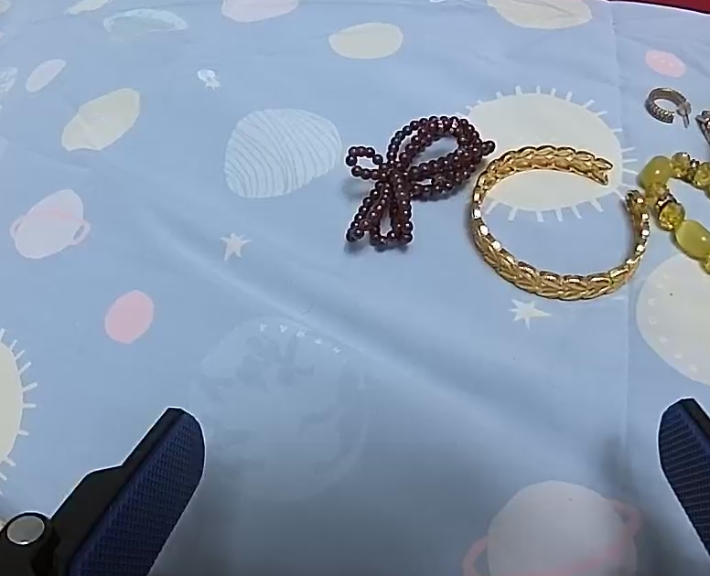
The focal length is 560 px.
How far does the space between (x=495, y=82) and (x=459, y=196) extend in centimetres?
6.6

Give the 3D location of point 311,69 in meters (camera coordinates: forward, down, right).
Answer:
(0.235, -0.095, -0.021)

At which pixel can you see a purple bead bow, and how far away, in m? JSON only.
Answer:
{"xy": [413, 189], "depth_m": 0.183}

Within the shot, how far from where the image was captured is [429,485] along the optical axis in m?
0.132

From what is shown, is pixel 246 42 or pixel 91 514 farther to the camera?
pixel 246 42

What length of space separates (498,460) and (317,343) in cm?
6.0

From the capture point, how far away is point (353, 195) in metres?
0.189

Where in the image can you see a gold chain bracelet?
[554,226]

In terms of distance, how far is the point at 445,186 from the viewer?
0.182 meters

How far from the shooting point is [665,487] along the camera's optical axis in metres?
0.120

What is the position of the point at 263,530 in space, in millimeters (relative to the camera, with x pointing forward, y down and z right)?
(132, 61, -24)

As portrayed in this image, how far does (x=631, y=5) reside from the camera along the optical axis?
0.238 metres

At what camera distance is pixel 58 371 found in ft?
0.549

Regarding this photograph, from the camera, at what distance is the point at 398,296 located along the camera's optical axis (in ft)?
0.540

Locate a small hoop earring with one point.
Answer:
[661, 104]

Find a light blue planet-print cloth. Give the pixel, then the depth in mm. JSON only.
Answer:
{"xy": [243, 290], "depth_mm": 174}

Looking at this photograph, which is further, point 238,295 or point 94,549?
point 238,295

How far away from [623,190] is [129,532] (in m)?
0.175

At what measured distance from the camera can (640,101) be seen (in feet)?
0.644

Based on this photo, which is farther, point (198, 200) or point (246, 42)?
point (246, 42)

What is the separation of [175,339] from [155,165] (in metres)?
0.083
